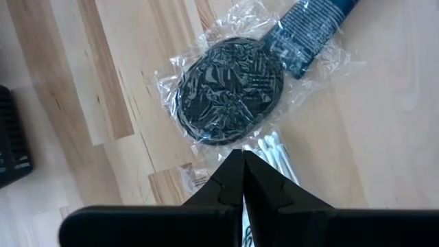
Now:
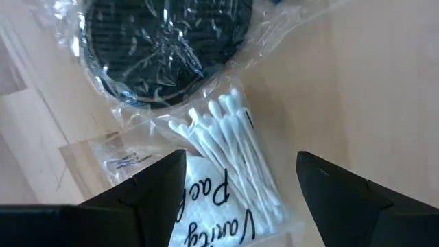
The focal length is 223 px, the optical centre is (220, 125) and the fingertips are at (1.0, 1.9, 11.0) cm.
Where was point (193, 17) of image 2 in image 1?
[248, 88]
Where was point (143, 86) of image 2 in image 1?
[214, 130]
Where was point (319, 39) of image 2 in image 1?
[328, 99]
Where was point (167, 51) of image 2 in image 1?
[231, 108]
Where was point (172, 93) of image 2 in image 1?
[233, 134]
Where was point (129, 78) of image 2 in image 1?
[206, 125]
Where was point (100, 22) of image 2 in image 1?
[189, 92]
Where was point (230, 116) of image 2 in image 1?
[273, 149]
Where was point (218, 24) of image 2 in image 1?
[263, 92]
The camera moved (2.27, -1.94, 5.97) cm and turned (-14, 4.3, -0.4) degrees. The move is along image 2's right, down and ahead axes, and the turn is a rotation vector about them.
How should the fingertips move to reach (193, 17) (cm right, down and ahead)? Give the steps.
Match in image 1: (248, 88)
Lens distortion: small
With the camera's turn undone = (248, 88) rotated by (14, -4.3, 0.4) degrees = (233, 29)
Disparity in x = 233 − 193 = 40 px
Pixels from centre = 233 − 220 = 13 px
Depth = (focal length × move right − pixels from centre × move ahead) / disparity = (223 × 2.27 − 13 × 5.97) / 40 = (506.21 − 77.61) / 40 = 428.6 / 40 = 10.7 cm
Right of the camera = (x − centre x) × depth / focal length = (193 − 220) × 10.7 / 223 = -1.3 cm
Down from the camera = (y − centre y) × depth / focal length = (17 − 125) × 10.7 / 223 = -5.2 cm
From the fingertips = (right, down, depth) − fingertips = (-1.3, -5.2, 10.7) − (1.0, 1.9, 11.0) = (-2.3, -7.1, -0.3) cm
Would closing now pinch that exact spot? no
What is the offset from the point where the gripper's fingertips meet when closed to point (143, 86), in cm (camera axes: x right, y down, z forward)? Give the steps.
Match in image 1: (214, 130)
Lens distortion: small
With the camera's turn undone = (214, 130) rotated by (14, -4.3, 0.4) degrees = (197, 74)
Disparity in x = 197 − 143 = 54 px
Pixels from centre = 197 − 220 = -23 px
Depth = (focal length × move right − pixels from centre × move ahead) / disparity = (223 × 2.27 − (-23) × 5.97) / 54 = (506.21 − (-137.31)) / 54 = 643.52 / 54 = 11.9 cm
Right of the camera = (x − centre x) × depth / focal length = (143 − 220) × 11.9 / 223 = -4.1 cm
Down from the camera = (y − centre y) × depth / focal length = (86 − 125) × 11.9 / 223 = -2.1 cm
From the fingertips = (right, down, depth) − fingertips = (-4.1, -2.1, 11.9) − (1.0, 1.9, 11.0) = (-5.1, -4.0, 0.9) cm
Would closing now pinch that exact spot? no
